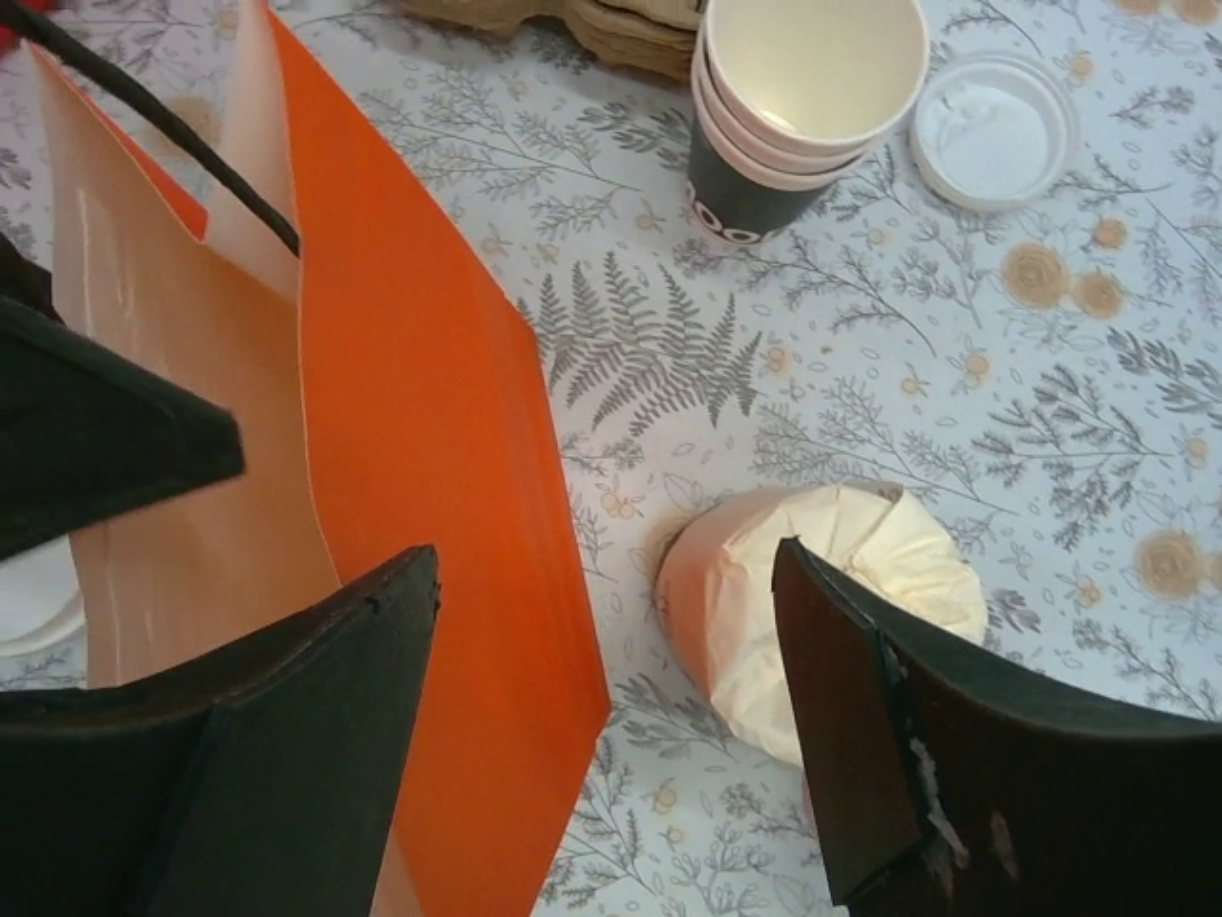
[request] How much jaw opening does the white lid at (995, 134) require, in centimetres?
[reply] 9.4
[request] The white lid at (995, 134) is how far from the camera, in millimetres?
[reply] 433
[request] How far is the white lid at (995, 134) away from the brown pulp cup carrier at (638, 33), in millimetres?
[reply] 220
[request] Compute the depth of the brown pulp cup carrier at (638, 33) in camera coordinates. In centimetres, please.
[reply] 37.2
